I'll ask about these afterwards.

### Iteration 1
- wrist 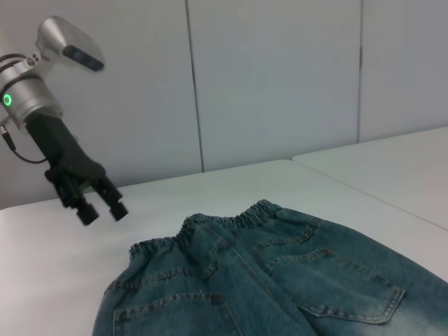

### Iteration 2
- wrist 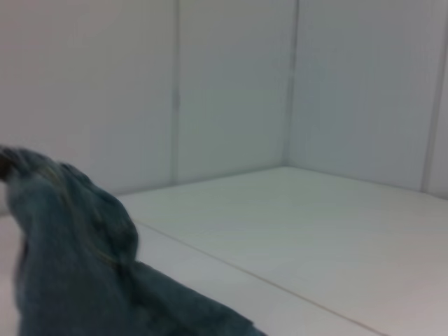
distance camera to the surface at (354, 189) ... 96.8 centimeters
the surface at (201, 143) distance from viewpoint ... 91.3 centimeters
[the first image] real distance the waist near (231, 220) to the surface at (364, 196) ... 24.2 centimeters
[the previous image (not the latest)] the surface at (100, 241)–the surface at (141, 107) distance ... 28.8 centimeters
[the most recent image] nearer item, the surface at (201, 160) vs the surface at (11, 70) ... the surface at (11, 70)
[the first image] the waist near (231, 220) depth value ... 58.2 centimeters
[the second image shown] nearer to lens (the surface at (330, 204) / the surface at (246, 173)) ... the surface at (330, 204)
